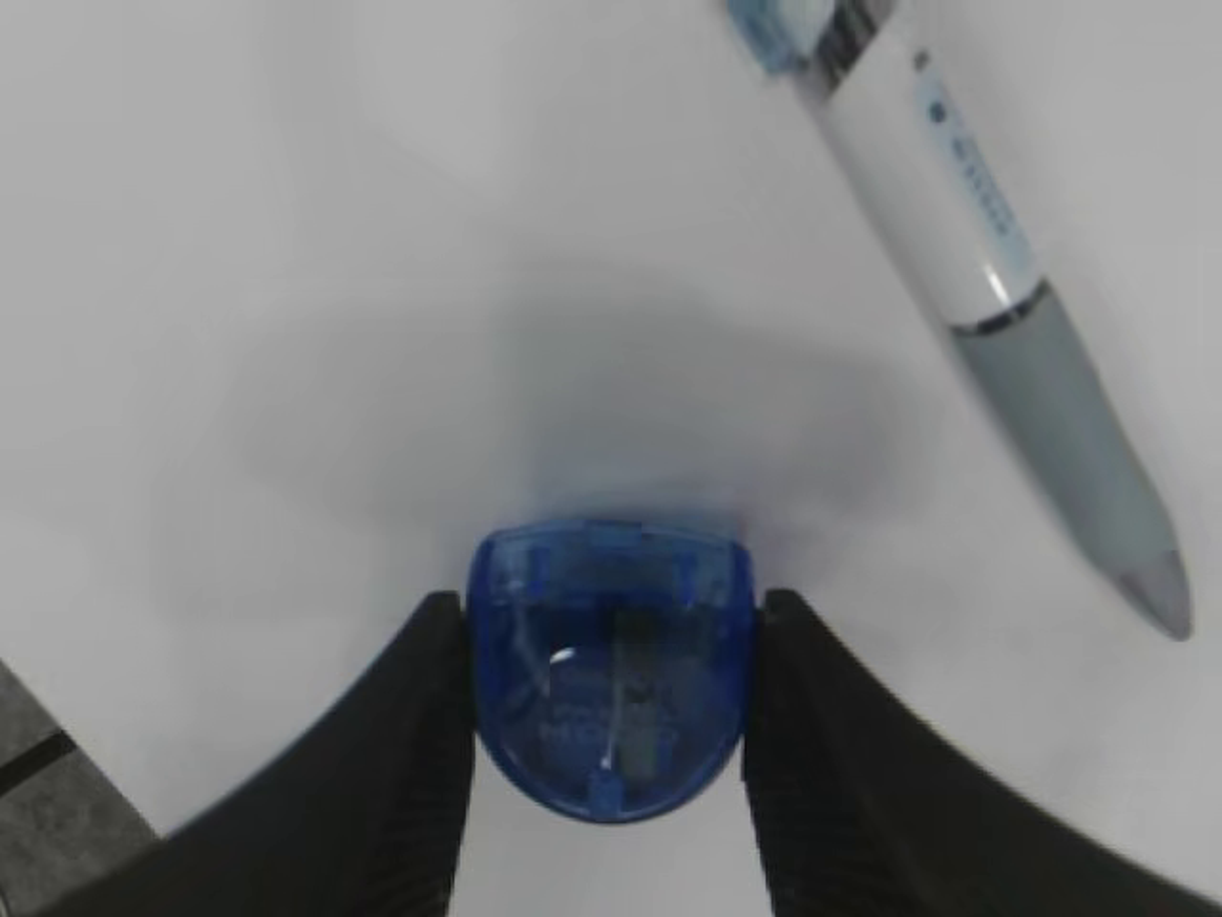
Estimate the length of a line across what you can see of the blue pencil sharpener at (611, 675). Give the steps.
True size ≈ 3.9 cm
Endpoints: (611, 522), (611, 822)
Apparent size = 822 − 522 = 300 px
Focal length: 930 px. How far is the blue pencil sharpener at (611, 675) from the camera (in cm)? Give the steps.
Distance = focal length × true size ÷ apparent size = 930 × 3.9 ÷ 300 = 12.1 cm
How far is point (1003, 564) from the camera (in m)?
0.13
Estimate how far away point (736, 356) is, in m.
0.12
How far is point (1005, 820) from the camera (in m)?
0.07
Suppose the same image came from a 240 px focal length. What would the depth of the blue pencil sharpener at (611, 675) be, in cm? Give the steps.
Distance = focal length × true size ÷ apparent size = 240 × 3.9 ÷ 300 = 3.1 cm
